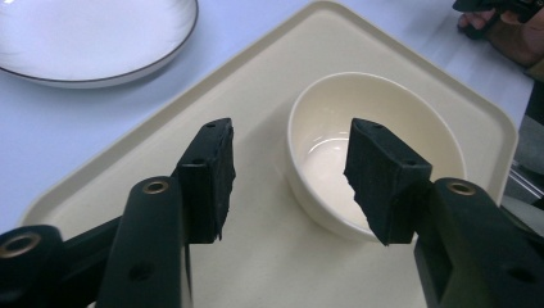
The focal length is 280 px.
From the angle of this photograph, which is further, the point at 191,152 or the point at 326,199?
the point at 326,199

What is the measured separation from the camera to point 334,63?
0.975 ft

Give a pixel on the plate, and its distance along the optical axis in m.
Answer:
(90,39), 0.247 m

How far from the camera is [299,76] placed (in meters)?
0.28

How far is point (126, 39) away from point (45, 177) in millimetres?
139

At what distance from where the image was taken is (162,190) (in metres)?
0.07

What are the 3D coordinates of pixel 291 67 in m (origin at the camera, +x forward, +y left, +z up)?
(0.282, -0.022, 0.087)

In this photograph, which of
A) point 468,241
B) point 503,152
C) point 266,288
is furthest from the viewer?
point 503,152

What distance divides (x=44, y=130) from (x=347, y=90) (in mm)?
229

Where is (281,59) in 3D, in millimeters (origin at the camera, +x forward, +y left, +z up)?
(284, -11, 96)

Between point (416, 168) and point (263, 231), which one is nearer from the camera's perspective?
point (416, 168)

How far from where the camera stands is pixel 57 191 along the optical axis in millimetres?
176

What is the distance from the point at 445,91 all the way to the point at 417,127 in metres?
0.14

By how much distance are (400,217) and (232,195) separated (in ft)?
0.47

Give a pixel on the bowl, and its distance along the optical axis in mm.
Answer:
[408, 117], 212 mm

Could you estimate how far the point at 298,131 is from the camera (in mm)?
211

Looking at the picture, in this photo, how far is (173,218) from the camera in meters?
0.06

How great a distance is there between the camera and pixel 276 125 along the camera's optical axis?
24.6 centimetres

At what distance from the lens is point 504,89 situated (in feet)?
1.12
